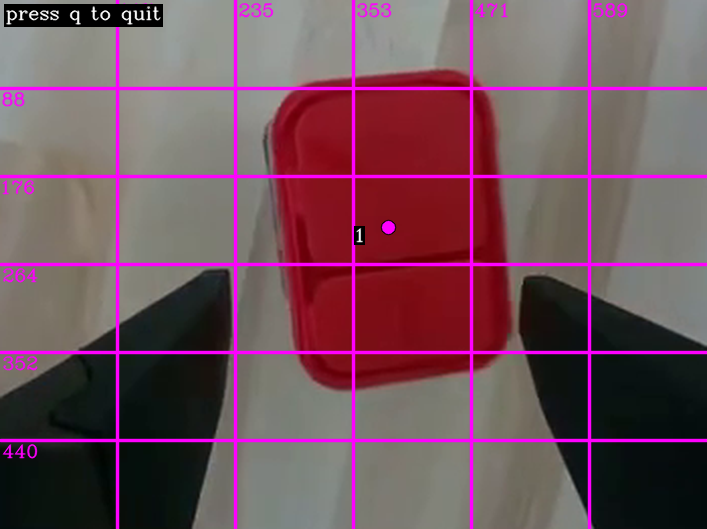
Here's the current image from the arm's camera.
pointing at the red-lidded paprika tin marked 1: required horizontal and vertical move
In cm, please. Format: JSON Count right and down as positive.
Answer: {"right_cm": 0.4, "down_cm": -0.1}
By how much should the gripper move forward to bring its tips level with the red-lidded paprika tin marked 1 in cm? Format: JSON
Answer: {"result_cm": 2.8}
